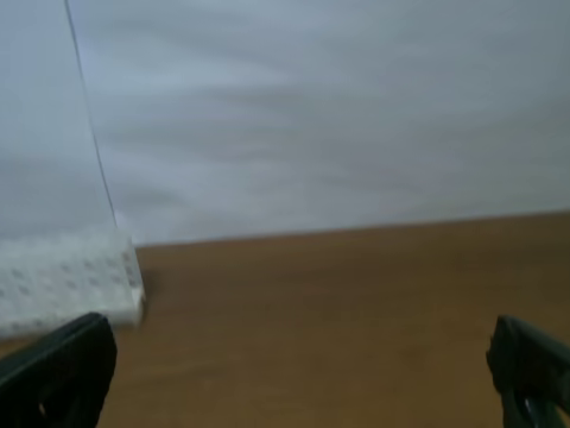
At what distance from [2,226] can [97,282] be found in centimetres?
26.5

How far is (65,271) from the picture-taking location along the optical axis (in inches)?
15.62

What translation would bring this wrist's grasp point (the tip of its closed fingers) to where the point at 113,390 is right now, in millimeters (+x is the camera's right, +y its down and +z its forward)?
(-162, 132, 262)

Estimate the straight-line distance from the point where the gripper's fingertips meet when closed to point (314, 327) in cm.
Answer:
34.3

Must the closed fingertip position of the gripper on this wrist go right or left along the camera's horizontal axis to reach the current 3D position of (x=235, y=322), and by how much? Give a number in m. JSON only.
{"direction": "left", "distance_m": 0.060}

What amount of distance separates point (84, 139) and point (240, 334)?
13.07 inches

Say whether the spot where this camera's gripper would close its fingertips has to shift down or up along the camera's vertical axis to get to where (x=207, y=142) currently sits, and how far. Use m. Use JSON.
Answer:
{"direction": "up", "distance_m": 0.129}

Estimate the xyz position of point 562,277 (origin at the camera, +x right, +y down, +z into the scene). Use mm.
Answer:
(365, 84, 488)

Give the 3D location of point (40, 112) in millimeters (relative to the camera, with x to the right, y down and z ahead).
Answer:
(-310, -129, 506)

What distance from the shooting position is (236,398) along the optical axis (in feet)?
1.126

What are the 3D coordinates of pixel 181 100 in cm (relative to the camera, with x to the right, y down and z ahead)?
(-13.5, -14.8, 51.5)

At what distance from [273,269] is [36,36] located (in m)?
0.406

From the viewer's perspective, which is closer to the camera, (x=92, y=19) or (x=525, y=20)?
(x=92, y=19)

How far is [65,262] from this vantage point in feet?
1.295

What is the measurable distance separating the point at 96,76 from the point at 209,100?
14.0cm

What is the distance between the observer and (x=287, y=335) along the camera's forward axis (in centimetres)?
41.5

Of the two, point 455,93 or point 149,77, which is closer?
point 149,77

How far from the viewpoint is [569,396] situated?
6.3 centimetres

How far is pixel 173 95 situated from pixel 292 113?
15.7cm

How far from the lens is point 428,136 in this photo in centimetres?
56.3

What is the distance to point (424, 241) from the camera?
590 millimetres

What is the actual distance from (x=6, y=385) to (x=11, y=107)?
0.548 meters

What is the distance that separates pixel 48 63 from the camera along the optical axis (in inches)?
19.10

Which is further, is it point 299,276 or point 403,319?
point 299,276

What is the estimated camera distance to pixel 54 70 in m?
0.489

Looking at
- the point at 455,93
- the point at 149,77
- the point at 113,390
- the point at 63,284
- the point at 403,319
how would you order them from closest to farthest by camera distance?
the point at 113,390, the point at 63,284, the point at 403,319, the point at 149,77, the point at 455,93

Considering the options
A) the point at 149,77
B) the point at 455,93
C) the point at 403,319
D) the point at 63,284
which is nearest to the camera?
the point at 63,284
